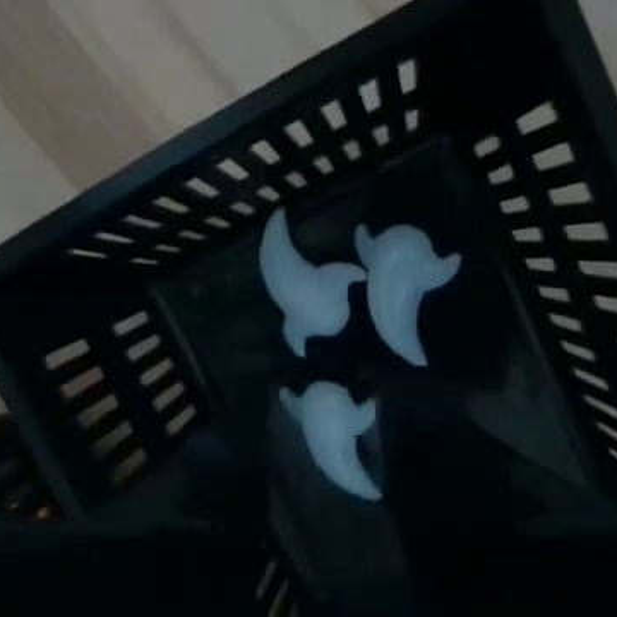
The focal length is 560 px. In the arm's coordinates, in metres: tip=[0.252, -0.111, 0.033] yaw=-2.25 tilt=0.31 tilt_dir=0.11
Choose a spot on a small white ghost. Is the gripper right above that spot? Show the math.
Small white ghost: pixel (408, 271)
Where the gripper would land: (340, 365)
Error right in the picture ≈ 0.016 m
Error up in the picture ≈ 0.025 m
Picture right, in the arm's axes = (cos(yaw), sin(yaw)) = (cos(-2.25), sin(-2.25)) = (-0.628, -0.778)
Picture up, in the arm's axes = (-sin(yaw), cos(yaw)) = (0.778, -0.628)
Move = error right × picture right + error up × picture up = 0.016 × (-0.628, -0.778) + 0.025 × (0.778, -0.628) = (0.009, -0.028) m
Goal = tip + move = (0.252, -0.111) + (0.009, -0.028) = (0.261, -0.139) m
Length of the move = √(0.009² + (-0.028)²) = 0.029 m
Lined up (within 0.02 m)? 0.029 ≥ 0.02, so no
